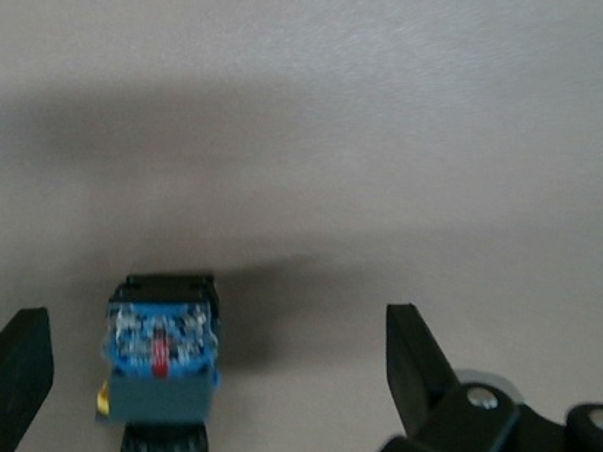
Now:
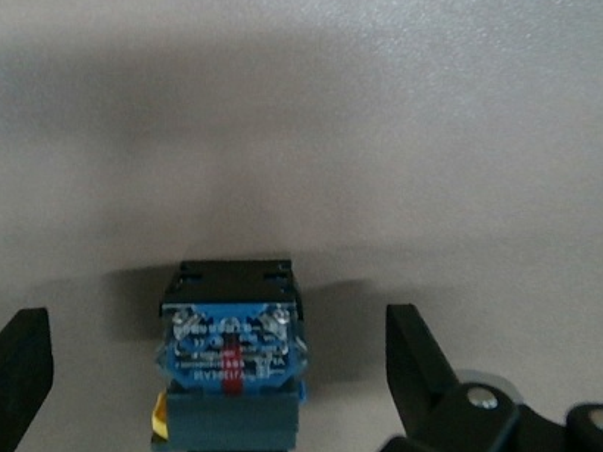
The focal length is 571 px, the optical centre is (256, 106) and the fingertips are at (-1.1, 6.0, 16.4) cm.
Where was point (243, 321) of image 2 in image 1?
[169, 318]
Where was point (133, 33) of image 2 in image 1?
[106, 85]
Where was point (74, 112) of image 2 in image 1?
[48, 154]
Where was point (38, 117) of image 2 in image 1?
[18, 157]
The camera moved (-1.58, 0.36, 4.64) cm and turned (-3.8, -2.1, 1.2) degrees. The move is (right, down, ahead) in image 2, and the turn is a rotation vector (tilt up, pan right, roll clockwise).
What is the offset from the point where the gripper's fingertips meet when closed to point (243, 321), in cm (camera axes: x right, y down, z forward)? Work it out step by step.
Match in image 1: (169, 318)
Lens distortion: small
Corrected for the turn = (169, 318) rotated by (3.8, 2.1, -1.2) degrees = (196, 277)
Disparity in x = 196 - 243 = -47 px
Pixels from centre = 196 - 256 = -60 px
Depth = (focal length * move right - pixels from centre * move ahead) / disparity = (571 * (-1.58) - (-60) * 4.64) / (-47) = (-902.18 - (-278.4)) / (-47) = -623.78 / (-47) = 13.3 cm
Right of the camera = (x - centre x) * depth / focal length = (243 - 256) * 13.3 / 571 = -0.3 cm
Down from the camera = (y - centre y) * depth / focal length = (321 - 106) * 13.3 / 571 = 5.0 cm
Offset = (right, down, depth) - fingertips = (-0.3, 5.0, 13.3) - (-1.1, 6.0, 16.4) = (0.8, -1.0, -3.1) cm
Would the fingertips close on that exact spot? maybe
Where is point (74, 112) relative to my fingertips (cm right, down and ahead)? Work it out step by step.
Match in image 1: (48, 154)
Lens distortion: small
Corrected for the turn = (48, 154) rotated by (3.8, 2.1, -1.2) degrees = (73, 120)
Disparity in y = 120 - 112 = 8 px, too small to triangulate
Depth by eye: about 16.1 cm
Right of the camera = (x - centre x) * depth / focal length = (74 - 256) * 16.1 / 571 = -5.1 cm
Down from the camera = (y - centre y) * depth / focal length = (112 - 106) * 16.1 / 571 = 0.2 cm
Offset = (right, down, depth) - fingertips = (-5.1, 0.2, 16.1) - (-1.1, 6.0, 16.4) = (-4.0, -5.8, -0.3) cm
Would the fingertips close on that exact spot? no
